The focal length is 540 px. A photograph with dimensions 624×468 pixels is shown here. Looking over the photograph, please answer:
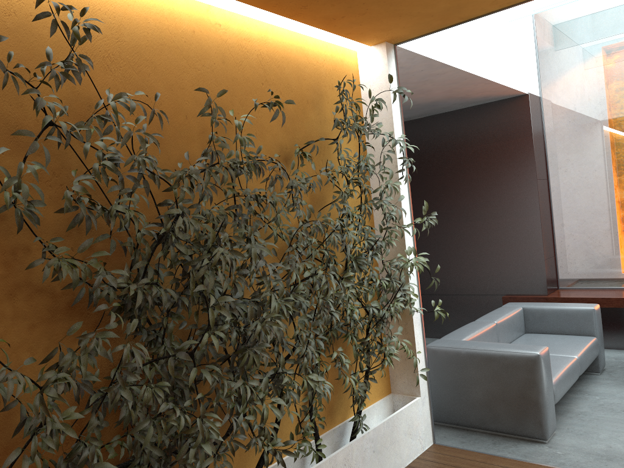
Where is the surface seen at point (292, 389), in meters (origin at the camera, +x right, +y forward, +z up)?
(-0.11, 3.01, -0.87)

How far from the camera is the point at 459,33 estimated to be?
493 cm

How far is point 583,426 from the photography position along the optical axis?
4.11 metres

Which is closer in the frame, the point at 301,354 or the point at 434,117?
the point at 301,354

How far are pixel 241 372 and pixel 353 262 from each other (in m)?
1.27

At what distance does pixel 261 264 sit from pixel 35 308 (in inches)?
36.6

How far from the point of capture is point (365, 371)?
3.44m

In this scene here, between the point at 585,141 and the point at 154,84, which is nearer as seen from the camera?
the point at 154,84

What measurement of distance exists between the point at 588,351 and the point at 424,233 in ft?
9.44

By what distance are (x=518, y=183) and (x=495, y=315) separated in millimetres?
2005

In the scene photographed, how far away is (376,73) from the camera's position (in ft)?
13.0

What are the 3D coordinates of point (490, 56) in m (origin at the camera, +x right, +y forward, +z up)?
(1.83, 5.52, 1.81)

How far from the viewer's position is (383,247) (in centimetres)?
357

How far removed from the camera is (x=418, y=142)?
7310 mm

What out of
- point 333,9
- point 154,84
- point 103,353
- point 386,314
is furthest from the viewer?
point 386,314

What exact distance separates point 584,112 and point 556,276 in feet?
6.62

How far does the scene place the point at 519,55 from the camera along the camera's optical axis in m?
6.23

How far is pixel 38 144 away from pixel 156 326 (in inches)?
34.8

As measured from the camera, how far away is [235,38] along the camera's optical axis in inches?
122

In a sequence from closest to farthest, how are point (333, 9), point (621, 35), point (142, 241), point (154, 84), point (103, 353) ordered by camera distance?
point (103, 353), point (142, 241), point (154, 84), point (333, 9), point (621, 35)

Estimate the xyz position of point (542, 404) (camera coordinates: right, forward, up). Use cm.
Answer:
(165, 387, -122)

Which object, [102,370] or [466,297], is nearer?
[102,370]

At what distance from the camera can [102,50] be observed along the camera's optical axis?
244 centimetres
